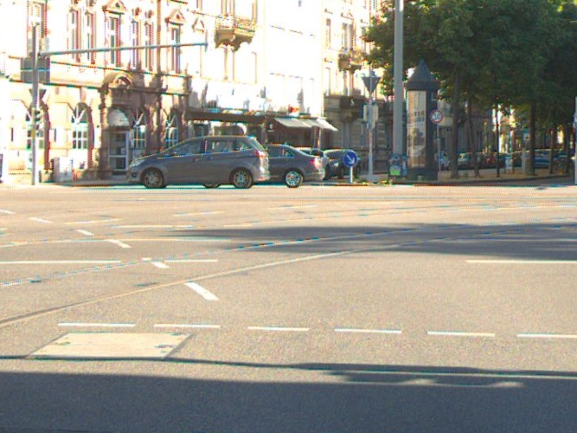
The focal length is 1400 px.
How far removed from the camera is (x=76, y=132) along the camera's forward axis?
66.6 metres

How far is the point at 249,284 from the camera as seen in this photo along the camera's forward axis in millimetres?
13751

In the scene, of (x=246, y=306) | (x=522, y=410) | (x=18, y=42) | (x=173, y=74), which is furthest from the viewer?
(x=173, y=74)

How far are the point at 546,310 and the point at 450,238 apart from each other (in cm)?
774

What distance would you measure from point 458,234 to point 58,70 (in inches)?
1787

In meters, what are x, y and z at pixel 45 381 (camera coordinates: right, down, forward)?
(-1.41, 0.91, 8.39)

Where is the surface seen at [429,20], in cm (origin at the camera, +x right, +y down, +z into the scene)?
(673, -894, 6630)

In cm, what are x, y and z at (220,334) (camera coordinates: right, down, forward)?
(-50, 83, 1048)

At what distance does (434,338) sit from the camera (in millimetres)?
10423

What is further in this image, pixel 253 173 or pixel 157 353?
pixel 253 173

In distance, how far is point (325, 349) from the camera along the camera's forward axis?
975 centimetres

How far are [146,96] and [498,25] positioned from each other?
18.4 meters

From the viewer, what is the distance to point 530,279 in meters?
14.6

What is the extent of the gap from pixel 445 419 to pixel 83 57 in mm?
60225

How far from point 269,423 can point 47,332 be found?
356cm

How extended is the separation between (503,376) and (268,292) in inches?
181

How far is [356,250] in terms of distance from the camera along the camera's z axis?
18.0 m

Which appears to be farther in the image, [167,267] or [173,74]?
[173,74]

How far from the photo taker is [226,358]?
30.7 feet

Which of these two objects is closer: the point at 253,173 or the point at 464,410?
the point at 464,410

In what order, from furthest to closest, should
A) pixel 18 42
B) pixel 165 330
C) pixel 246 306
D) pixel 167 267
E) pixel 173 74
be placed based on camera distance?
1. pixel 173 74
2. pixel 18 42
3. pixel 167 267
4. pixel 246 306
5. pixel 165 330

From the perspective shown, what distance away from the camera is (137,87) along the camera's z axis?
232ft

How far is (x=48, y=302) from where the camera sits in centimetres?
1249
